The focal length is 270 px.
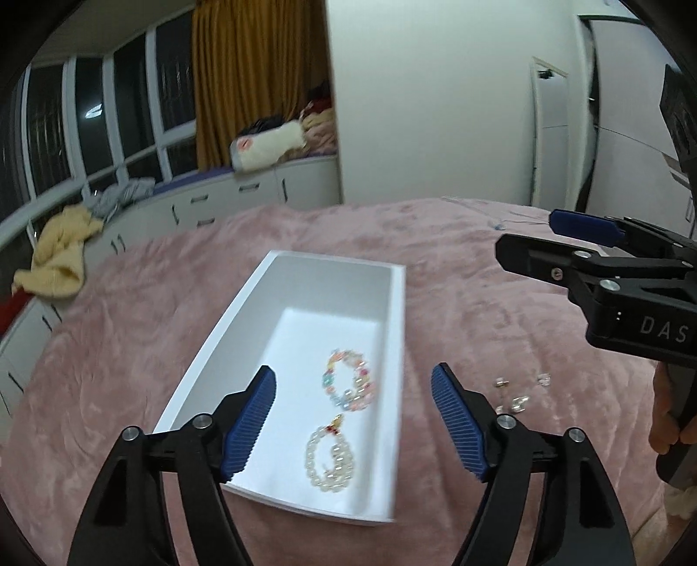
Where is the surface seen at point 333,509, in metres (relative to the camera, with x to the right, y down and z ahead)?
(-0.017, 0.203, 0.201)

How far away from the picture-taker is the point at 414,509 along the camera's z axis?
0.198 meters

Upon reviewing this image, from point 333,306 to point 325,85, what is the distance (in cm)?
182.0

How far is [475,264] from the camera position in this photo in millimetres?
512

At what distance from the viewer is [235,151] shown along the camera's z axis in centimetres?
127.9

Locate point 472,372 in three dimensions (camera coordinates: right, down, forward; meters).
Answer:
(0.162, 0.095, 0.323)

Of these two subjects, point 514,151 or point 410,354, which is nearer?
point 410,354

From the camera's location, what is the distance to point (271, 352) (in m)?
0.349

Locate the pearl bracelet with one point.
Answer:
(329,459)

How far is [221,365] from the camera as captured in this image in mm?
238

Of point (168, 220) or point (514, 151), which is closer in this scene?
point (514, 151)

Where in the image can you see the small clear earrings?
(518, 407)

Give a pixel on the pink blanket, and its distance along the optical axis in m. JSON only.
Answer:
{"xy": [130, 348], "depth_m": 0.374}

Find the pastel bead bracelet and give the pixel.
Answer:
[349,380]

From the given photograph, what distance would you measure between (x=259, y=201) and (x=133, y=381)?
4.692 ft

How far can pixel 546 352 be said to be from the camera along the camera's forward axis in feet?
1.084

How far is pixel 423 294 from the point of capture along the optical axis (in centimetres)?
45.0

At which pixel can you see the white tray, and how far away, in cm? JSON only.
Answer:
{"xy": [399, 348], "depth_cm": 23.7}

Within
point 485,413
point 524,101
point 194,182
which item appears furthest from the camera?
point 194,182

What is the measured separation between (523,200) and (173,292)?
1842 mm

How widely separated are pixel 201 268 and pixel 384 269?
0.376 m

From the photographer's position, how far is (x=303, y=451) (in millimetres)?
248
